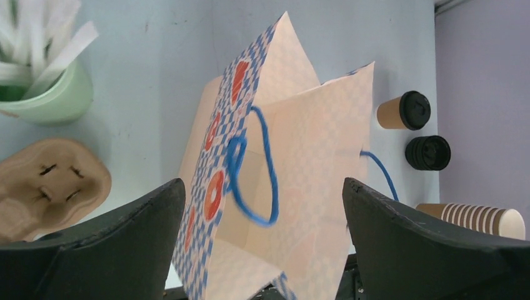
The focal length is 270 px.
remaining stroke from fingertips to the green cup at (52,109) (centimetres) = 14.7
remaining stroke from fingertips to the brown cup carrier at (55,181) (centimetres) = 11.5
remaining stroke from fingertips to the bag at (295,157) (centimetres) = 17.2
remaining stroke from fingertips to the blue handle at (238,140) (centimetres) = 6.2
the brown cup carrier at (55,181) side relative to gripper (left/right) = left
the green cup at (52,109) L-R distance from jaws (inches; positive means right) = -9.5
